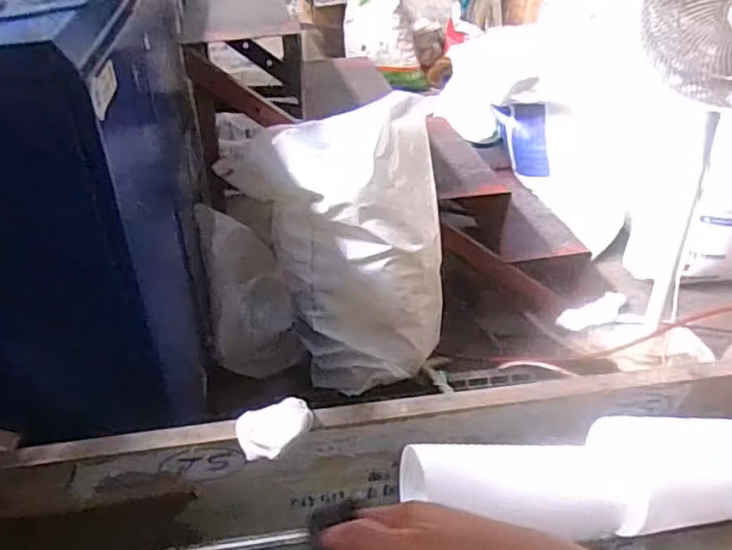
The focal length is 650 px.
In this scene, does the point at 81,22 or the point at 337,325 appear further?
the point at 337,325

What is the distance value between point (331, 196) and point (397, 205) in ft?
0.421

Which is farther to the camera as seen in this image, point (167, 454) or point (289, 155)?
point (289, 155)

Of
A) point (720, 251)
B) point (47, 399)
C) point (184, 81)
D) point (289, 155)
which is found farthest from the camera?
point (720, 251)

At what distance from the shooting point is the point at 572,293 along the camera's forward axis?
1.664 m

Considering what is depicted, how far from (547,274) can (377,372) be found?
627 millimetres

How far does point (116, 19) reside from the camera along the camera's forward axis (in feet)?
2.792

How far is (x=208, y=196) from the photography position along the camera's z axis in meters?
1.537

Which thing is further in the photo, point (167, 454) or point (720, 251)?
point (720, 251)

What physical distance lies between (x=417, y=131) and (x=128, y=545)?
0.871 m

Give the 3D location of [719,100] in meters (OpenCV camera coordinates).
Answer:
(0.677, -0.333, 1.278)

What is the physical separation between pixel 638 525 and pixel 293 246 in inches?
30.19

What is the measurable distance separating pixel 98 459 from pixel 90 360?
0.143 m

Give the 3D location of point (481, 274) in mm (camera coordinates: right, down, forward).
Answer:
(307, -2, 1731)

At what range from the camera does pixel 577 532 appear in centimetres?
70.0

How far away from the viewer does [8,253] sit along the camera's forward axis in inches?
29.86

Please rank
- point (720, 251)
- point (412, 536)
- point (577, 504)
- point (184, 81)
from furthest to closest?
point (720, 251) → point (184, 81) → point (577, 504) → point (412, 536)

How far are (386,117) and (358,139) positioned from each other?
67 mm

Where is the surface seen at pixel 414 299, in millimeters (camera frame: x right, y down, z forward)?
(97, 50, 1302)

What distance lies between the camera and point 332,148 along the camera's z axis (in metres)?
1.234

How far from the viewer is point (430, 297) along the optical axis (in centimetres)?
134.6

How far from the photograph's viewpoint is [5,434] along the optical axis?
0.769 metres

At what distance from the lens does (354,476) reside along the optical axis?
2.748 feet
